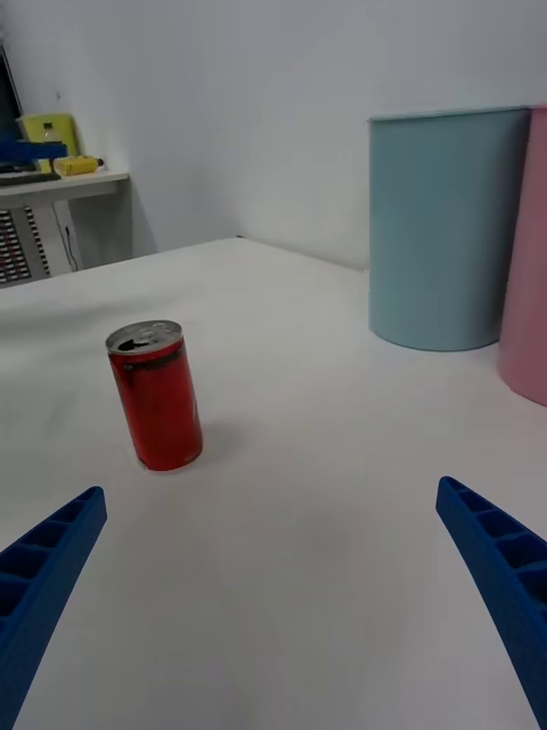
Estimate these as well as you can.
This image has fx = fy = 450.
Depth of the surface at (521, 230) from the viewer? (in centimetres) 35.3
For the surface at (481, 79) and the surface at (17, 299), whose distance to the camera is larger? surface at (17, 299)
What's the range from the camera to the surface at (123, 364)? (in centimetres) 28.6
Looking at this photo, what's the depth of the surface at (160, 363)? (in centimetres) 28.7
